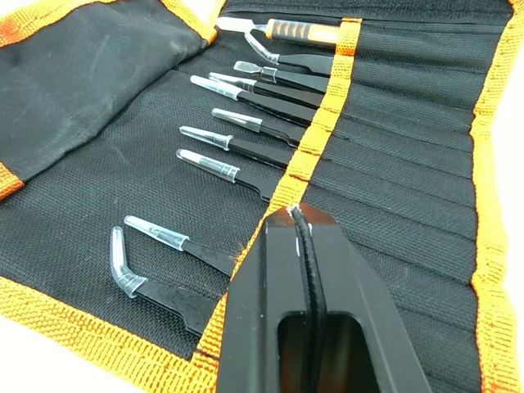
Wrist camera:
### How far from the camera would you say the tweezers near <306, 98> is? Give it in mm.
~146 millimetres.

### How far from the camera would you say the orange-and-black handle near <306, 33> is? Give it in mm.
~161 millimetres.

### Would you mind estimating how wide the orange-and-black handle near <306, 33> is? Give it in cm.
~1.0 centimetres.

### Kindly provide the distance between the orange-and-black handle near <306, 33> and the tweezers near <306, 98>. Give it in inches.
~1.6 inches.

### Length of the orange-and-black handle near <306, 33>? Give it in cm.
~3.8 centimetres.

